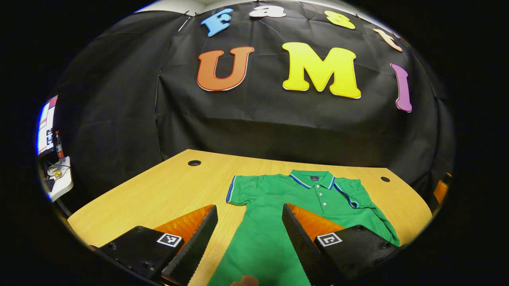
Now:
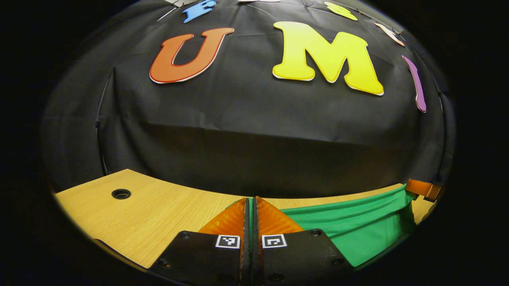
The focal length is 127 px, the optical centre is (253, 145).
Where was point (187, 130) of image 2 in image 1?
[235, 121]
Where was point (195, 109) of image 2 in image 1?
[239, 109]
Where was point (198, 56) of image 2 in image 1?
[233, 72]
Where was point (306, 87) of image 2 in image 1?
[304, 95]
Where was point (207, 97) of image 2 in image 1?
[245, 102]
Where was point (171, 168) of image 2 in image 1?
[225, 143]
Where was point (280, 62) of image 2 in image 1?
[287, 78]
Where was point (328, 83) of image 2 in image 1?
[318, 91]
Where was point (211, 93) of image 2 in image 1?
[247, 99]
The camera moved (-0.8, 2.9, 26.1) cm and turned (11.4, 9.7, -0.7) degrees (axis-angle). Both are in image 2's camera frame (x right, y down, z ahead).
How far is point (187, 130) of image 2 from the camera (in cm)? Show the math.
Match in image 1: (235, 121)
Lens distortion: too large to triangulate
Depth by eye ~ 28.8 cm
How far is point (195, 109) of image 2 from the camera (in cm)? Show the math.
Match in image 1: (239, 109)
Lens distortion: too large to triangulate
Depth by eye ~ 28.5 cm
